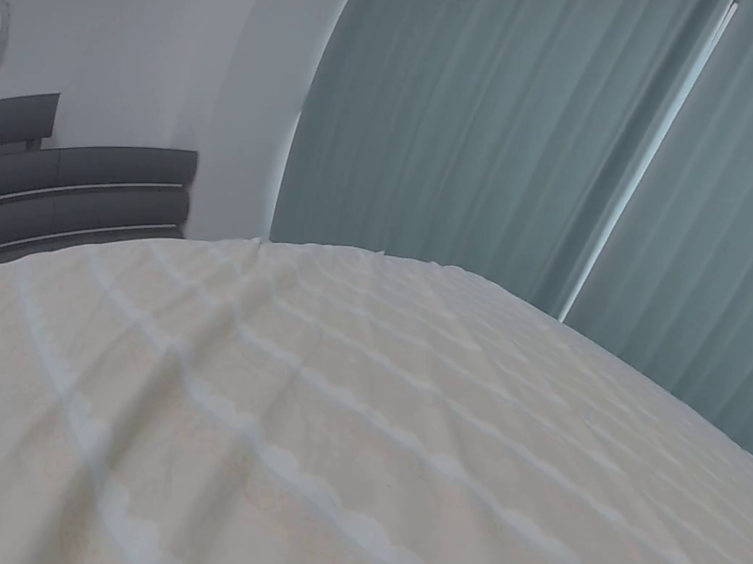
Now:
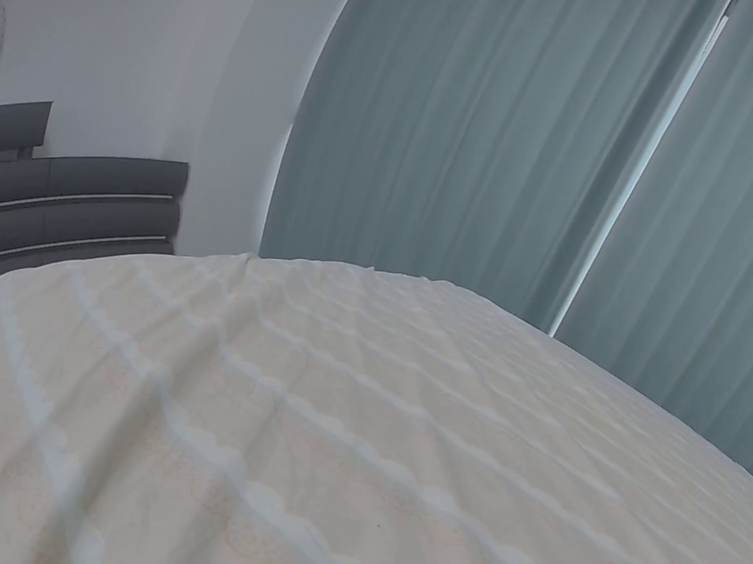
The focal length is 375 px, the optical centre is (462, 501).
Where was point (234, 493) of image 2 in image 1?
[252, 453]
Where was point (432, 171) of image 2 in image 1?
[442, 157]
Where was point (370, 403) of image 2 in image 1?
[381, 377]
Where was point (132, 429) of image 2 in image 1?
[154, 396]
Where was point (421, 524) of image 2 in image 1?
[430, 486]
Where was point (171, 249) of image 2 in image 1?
[182, 235]
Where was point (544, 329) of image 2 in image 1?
[553, 315]
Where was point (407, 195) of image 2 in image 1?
[417, 181]
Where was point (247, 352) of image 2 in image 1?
[263, 329]
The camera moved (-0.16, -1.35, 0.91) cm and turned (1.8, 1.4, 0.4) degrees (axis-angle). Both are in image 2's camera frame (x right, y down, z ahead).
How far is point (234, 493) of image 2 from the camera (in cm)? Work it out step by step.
Match in image 1: (252, 453)
Lens distortion: too large to triangulate
Depth ~ 15.4 cm
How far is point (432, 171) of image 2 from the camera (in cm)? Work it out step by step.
Match in image 1: (442, 157)
Lens distortion: too large to triangulate
Depth ~ 111.0 cm
